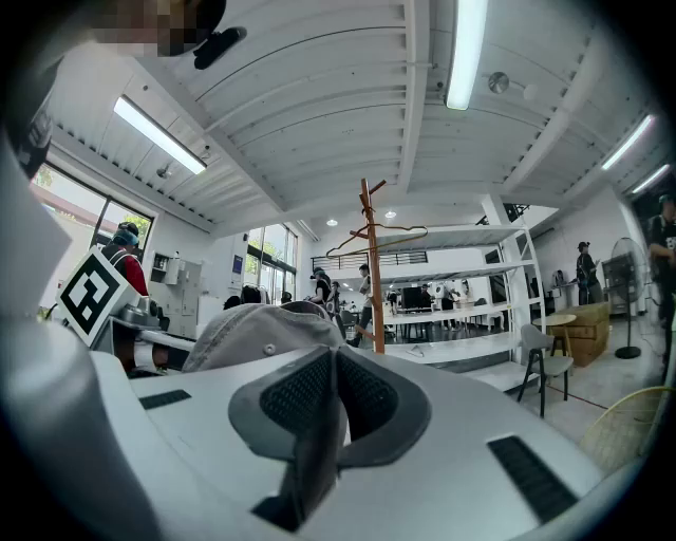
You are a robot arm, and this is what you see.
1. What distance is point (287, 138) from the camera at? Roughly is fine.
It's roughly 58 in from the lens.
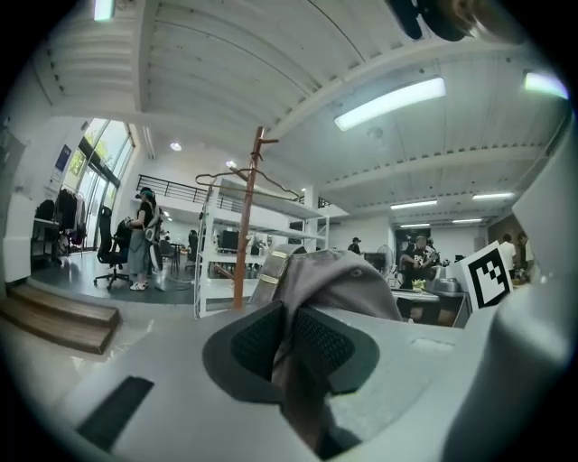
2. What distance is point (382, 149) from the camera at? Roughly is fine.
It's roughly 63 in from the lens.
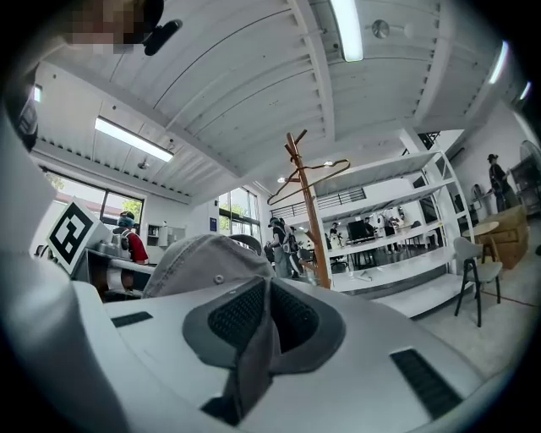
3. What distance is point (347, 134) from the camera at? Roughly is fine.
It's roughly 74 in from the lens.
